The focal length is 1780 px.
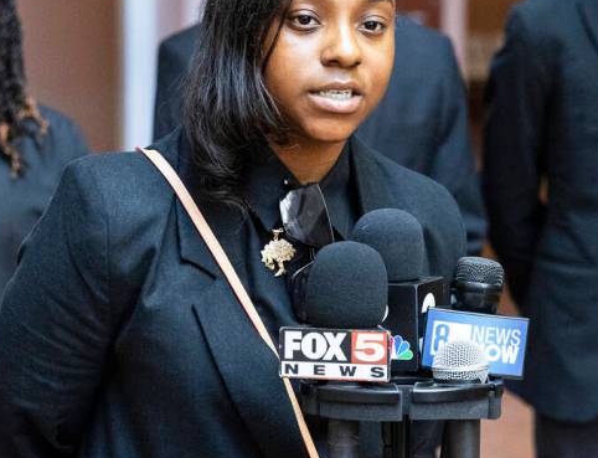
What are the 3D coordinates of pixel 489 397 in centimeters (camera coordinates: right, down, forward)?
(23, 20, 212)

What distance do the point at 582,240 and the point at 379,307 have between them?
2.46 meters

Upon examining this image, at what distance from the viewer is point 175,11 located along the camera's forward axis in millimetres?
6785

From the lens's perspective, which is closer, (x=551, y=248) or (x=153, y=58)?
(x=551, y=248)

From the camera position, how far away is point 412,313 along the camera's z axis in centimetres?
219

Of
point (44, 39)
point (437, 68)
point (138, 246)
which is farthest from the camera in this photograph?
point (44, 39)

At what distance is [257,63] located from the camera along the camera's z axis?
2438mm

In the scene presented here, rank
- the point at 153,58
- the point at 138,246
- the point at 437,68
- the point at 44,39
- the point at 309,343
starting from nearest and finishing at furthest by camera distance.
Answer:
the point at 309,343 → the point at 138,246 → the point at 437,68 → the point at 153,58 → the point at 44,39

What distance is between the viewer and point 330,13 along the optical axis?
2.39 meters

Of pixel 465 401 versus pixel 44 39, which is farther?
pixel 44 39

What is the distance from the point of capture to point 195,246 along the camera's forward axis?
8.14ft

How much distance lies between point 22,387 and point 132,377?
171 millimetres

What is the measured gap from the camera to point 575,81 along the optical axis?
14.6 ft

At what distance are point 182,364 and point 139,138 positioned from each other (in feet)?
15.0

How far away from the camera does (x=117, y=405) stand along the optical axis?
2.56 meters

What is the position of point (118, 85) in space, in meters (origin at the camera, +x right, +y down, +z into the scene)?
(-0.85, -0.68, 8.34)

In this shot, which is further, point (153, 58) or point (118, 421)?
point (153, 58)

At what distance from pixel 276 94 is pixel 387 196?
1.08 feet

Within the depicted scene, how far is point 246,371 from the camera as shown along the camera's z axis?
244cm

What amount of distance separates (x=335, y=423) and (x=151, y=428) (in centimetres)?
49

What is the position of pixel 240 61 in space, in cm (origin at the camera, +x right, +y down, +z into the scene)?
(-8, -23, 245)

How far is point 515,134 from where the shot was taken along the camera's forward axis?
459 cm

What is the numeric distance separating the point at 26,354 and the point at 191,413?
264mm
